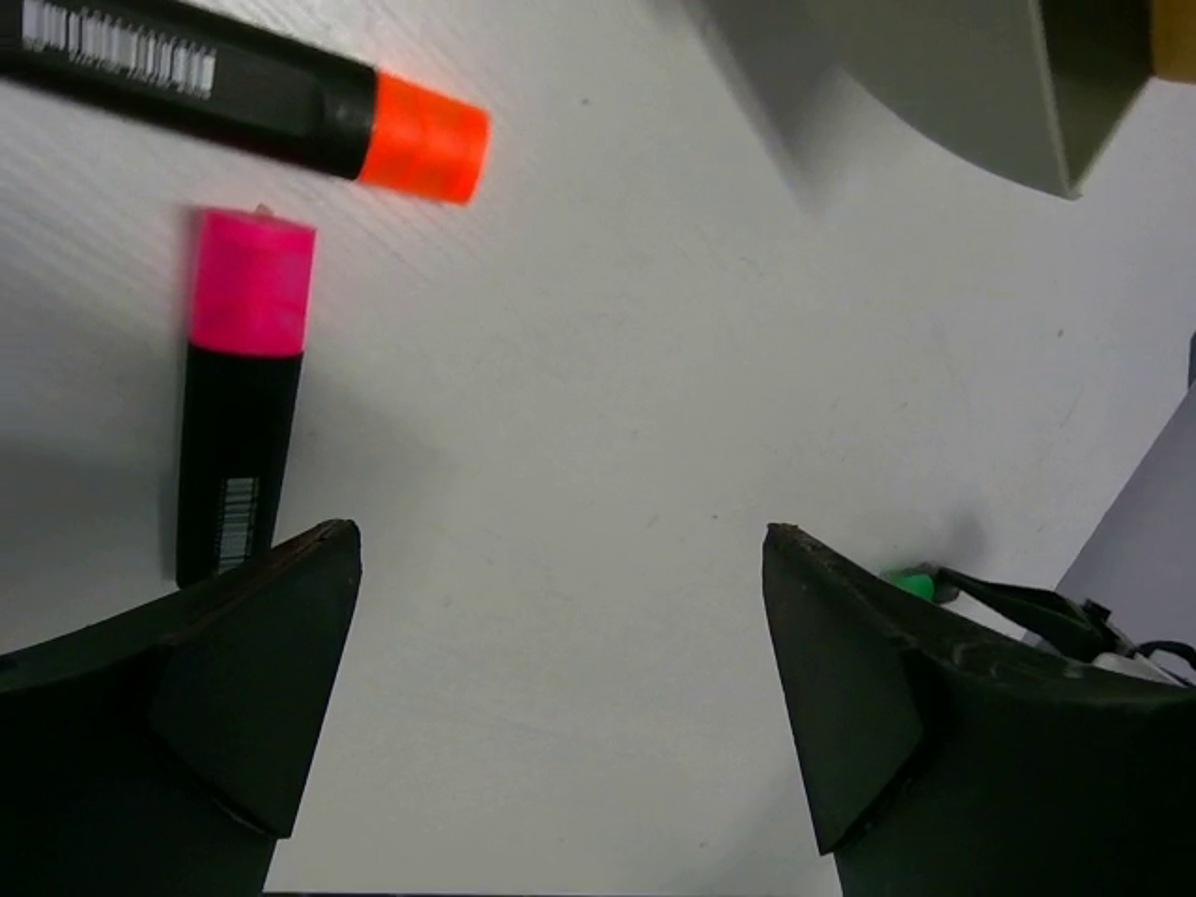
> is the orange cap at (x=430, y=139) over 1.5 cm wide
Yes.
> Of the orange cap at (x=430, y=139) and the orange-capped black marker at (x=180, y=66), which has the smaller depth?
The orange-capped black marker.
